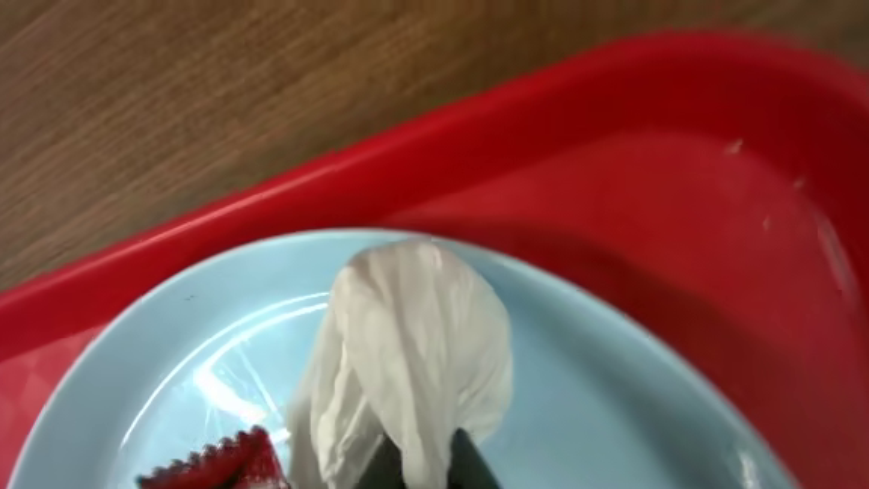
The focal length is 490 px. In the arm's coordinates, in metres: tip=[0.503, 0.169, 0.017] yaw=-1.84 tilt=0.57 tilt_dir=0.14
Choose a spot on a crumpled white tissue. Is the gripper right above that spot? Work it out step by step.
Crumpled white tissue: pixel (408, 355)
Spot straight below the gripper: (447, 428)
Gap right in the image ≈ -0.001 m
Gap up in the image ≈ 0.018 m
Image right, in the arm's axes = (cos(yaw), sin(yaw)) = (cos(-1.84), sin(-1.84)) = (-0.266, -0.964)
Image up, in the arm's axes = (-sin(yaw), cos(yaw)) = (0.964, -0.266)
Move = gap right × image right + gap up × image up = -0.001 × (-0.266, -0.964) + 0.018 × (0.964, -0.266) = (0.018, -0.004) m
New position = tip + move = (0.503, 0.169) + (0.018, -0.004) = (0.521, 0.165) m
Length of the move = √(0.018² + (-0.004)²) = 0.018 m
Lined up (within 0.02 m)? 0.018 < 0.02, so yes
